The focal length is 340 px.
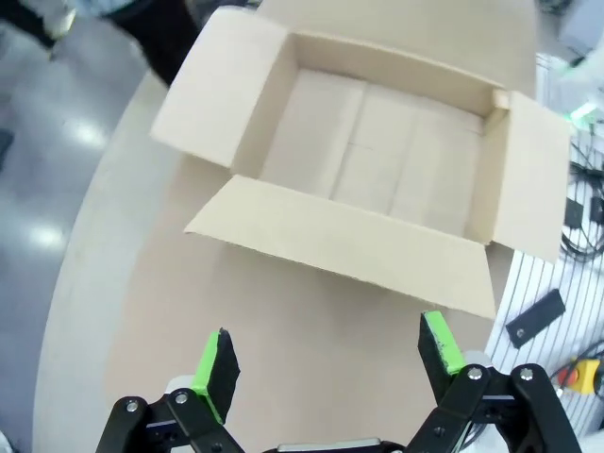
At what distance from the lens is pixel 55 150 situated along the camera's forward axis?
171.8cm

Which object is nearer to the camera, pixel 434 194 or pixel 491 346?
pixel 434 194

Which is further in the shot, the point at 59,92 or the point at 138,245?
the point at 59,92

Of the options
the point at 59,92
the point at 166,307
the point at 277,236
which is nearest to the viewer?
the point at 277,236

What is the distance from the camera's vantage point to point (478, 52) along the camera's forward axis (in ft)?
1.767

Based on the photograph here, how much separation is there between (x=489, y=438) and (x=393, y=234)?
1.601ft

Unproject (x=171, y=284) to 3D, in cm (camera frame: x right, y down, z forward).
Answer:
(-21.3, 9.0, 53.6)

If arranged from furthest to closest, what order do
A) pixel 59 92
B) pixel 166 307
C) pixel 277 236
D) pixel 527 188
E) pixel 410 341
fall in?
pixel 59 92, pixel 166 307, pixel 410 341, pixel 527 188, pixel 277 236

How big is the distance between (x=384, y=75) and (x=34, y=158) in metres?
2.265

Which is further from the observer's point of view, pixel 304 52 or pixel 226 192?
pixel 304 52

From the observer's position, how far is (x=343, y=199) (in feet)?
1.720

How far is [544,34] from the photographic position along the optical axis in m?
1.447

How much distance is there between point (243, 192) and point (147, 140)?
1.473 meters

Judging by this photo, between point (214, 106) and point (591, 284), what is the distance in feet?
2.797

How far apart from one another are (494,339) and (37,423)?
7.800ft

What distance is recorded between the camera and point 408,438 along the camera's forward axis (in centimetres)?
44.8

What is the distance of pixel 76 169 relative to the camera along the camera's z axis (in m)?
1.660

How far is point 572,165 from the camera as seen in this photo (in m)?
0.609

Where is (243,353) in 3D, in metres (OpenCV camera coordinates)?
(-0.086, 0.192, 0.504)

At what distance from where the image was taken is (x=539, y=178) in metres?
0.391

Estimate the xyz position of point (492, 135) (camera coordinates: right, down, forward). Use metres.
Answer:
(0.308, -0.151, 0.472)

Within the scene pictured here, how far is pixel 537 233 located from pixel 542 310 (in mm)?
309

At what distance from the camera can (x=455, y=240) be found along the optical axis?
0.395 metres
